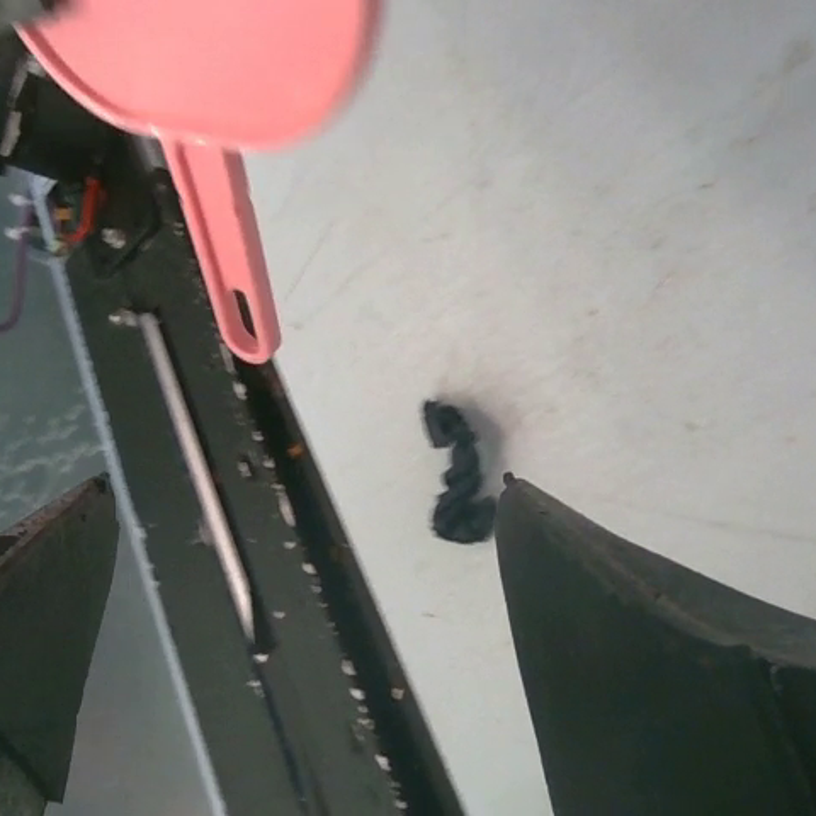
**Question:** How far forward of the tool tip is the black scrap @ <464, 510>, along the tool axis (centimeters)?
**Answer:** Around 8.7cm

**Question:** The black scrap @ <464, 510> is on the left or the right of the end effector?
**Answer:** Right

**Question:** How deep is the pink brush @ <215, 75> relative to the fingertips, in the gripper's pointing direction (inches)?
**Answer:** Around 3.5in

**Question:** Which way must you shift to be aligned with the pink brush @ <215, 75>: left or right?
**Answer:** Left

